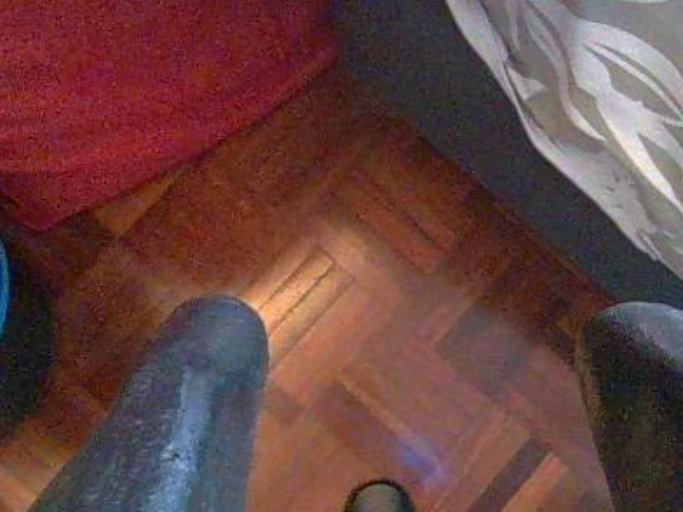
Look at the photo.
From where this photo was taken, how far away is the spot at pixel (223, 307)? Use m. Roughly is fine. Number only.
0.10
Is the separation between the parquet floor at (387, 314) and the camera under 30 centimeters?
No
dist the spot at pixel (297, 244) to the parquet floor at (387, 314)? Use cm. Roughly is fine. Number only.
11
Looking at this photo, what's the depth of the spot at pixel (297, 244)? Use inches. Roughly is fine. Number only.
28
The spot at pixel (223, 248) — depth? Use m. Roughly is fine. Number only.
0.71
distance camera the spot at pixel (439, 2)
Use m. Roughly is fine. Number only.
0.49
